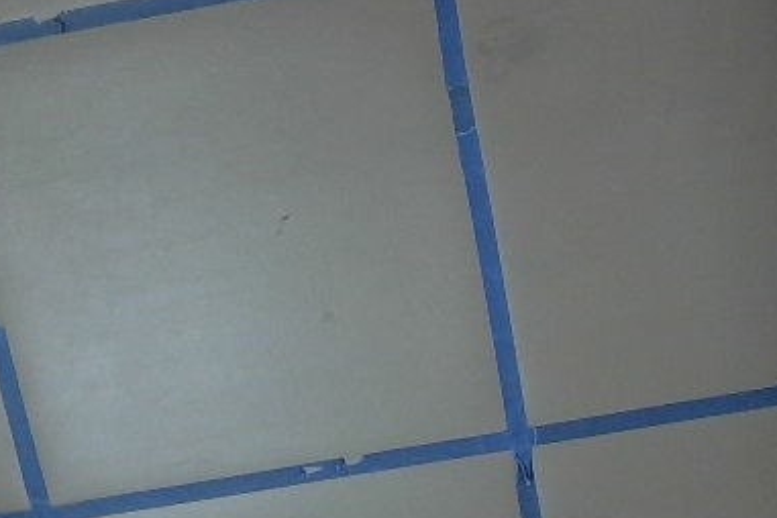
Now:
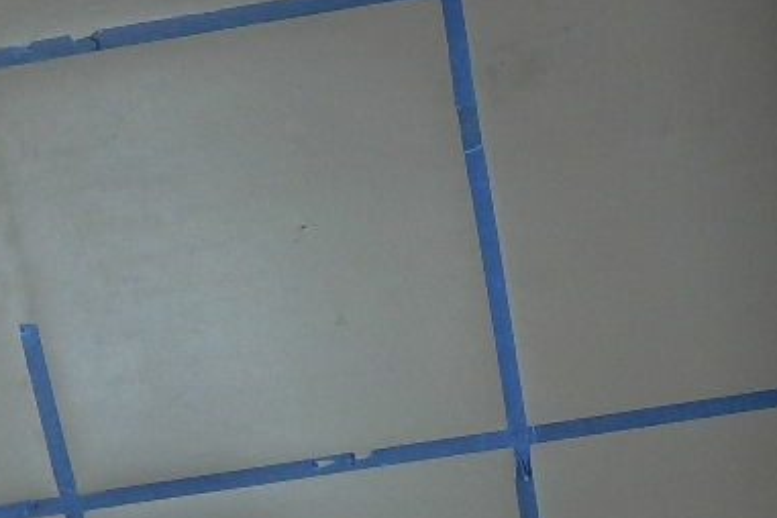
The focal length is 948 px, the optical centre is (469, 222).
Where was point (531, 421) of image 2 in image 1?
[532, 421]
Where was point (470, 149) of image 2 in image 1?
[462, 132]
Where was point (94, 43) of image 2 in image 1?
[60, 25]
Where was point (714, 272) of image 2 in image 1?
[725, 259]
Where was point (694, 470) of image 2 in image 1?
[706, 471]
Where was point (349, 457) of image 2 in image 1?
[339, 463]
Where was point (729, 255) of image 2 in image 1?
[740, 242]
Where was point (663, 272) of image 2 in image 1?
[671, 260]
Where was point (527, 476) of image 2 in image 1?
[528, 480]
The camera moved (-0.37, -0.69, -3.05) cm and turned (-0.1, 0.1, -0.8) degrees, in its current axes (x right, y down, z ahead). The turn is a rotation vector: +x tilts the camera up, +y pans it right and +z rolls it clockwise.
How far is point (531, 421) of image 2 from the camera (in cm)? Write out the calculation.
In image 1: (532, 421)
Lens distortion: small
With the camera's turn undone = (532, 421) rotated by (0.1, -0.1, 0.8) degrees = (528, 420)
Disparity in x = 528 - 531 = -3 px, too small to triangulate
Depth by eye: about 50.5 cm
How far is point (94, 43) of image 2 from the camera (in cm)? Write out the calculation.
In image 1: (60, 25)
Lens distortion: small
With the camera's turn undone = (60, 25) rotated by (0.1, -0.1, 0.8) degrees = (61, 17)
Disparity in x = 61 - 94 = -33 px
Pixels from centre = 61 - 469 = -408 px
Depth = (focal length * move right - pixels from centre * move ahead) / disparity = (948 * (-0.37) - (-408) * (-3.05)) / (-33) = (-350.76 - 1244.4) / (-33) = -1595.16 / (-33) = 48.3 cm
